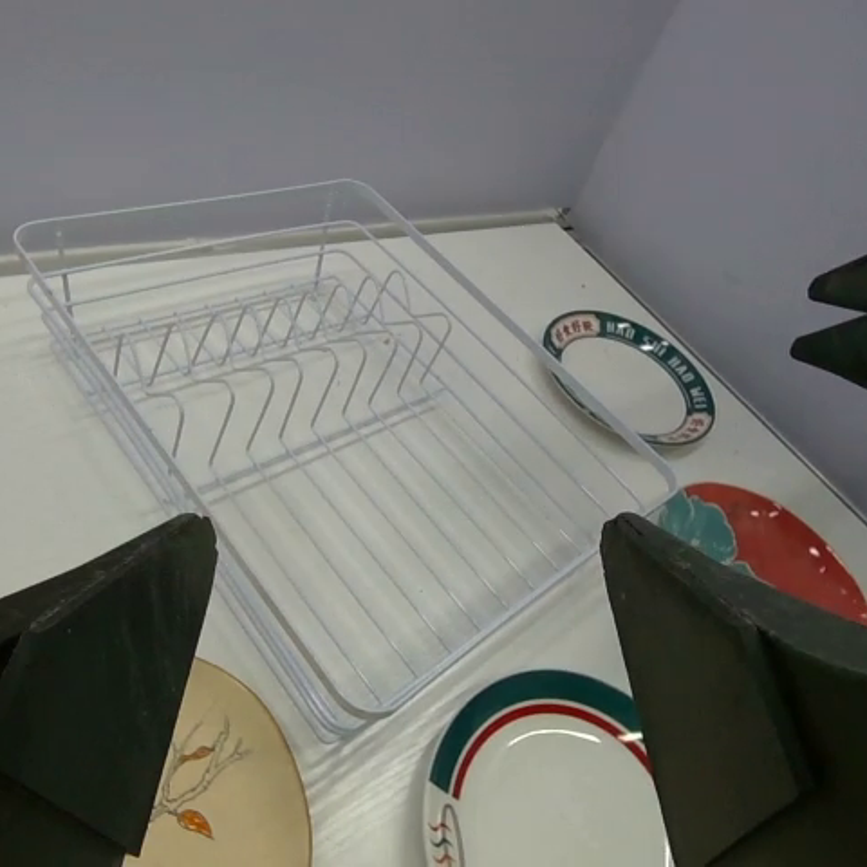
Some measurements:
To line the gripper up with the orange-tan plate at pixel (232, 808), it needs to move 105 mm to the left.
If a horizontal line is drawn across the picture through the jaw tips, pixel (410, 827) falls below it.
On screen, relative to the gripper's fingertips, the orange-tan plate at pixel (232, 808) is lower.
